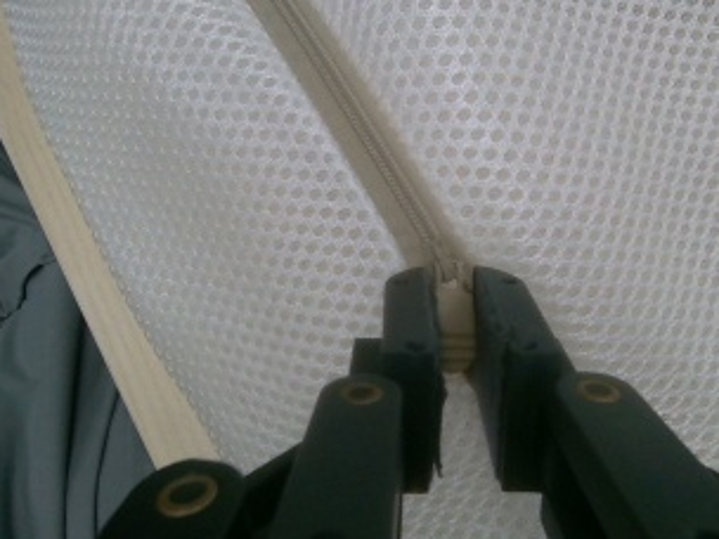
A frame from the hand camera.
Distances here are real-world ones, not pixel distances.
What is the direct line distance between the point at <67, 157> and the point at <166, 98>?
2.2 inches
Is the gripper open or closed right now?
The gripper is nearly closed, with its jaws on either side of a small beige tab.
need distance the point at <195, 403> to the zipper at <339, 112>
Roughly 3.0 inches in a straight line.
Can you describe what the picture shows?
A dark two-fingered gripper has its jaws around a beige zipper pull on white honeycomb-patterned mesh with a cream edge, and dark grey fabric is visible at the left.
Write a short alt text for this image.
Dark gripper jaws at a beige zipper pull on white mesh fabric.
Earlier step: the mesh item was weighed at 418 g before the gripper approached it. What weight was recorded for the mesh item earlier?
The recorded weight was 418 g.
